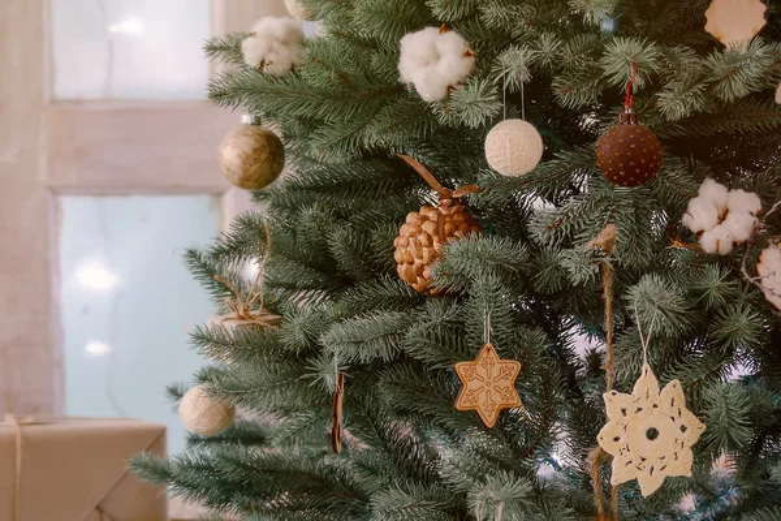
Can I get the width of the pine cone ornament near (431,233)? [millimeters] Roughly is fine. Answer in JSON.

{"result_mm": 69}

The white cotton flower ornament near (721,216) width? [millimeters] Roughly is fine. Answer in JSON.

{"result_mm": 67}

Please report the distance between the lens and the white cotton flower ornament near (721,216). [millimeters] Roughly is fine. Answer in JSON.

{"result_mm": 1120}

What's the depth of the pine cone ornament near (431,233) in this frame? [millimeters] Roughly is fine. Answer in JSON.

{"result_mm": 1195}

